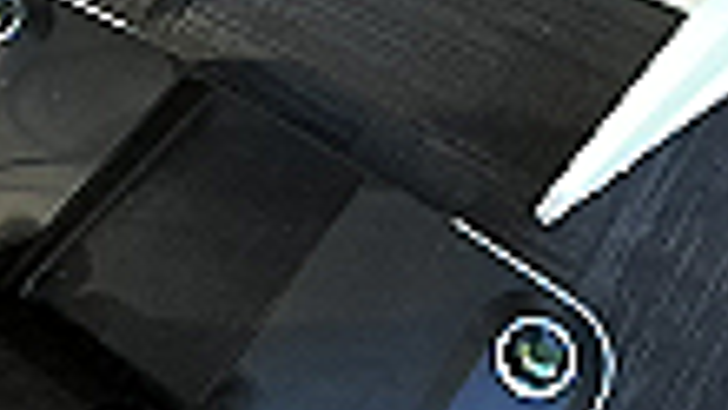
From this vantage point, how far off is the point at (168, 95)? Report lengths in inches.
Depth: 20.1 inches.
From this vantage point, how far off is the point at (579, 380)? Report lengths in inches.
Depth: 16.2 inches.
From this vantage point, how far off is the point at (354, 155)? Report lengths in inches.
Depth: 30.0 inches.
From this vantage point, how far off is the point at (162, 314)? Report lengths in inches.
Depth: 18.1 inches.
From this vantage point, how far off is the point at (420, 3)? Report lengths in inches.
Depth: 31.8 inches.
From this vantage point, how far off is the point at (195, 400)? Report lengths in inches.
Depth: 17.1 inches.
